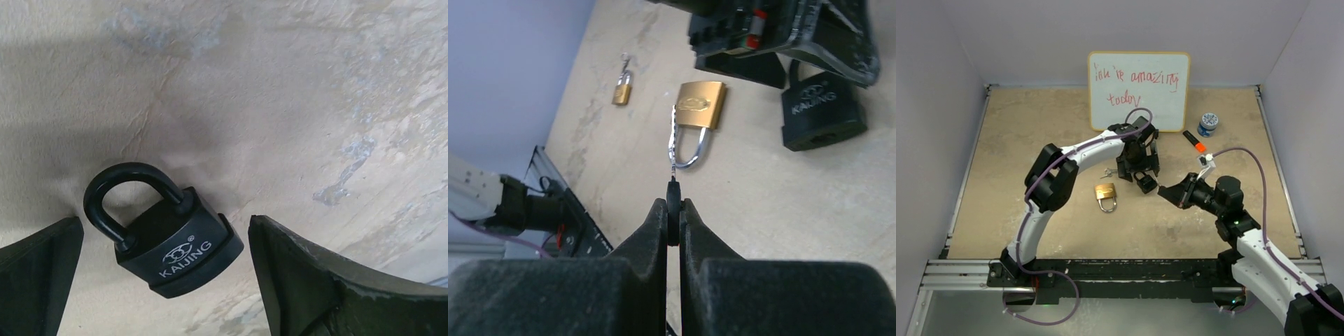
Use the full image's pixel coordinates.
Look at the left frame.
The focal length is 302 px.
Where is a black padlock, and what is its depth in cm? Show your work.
Location: (175, 238)
Edges: (121, 266), (193, 187)
Size in pixels = sqrt((193 - 121)**2 + (266 - 187)**2) = 107 px
Physical size ~ 5.3 cm
Distance = focal length * physical size / size in pixels = 302 * 5.3 / 107 = 15.0 cm
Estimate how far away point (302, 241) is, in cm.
10.6
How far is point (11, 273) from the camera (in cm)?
8.5
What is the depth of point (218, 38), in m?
0.119
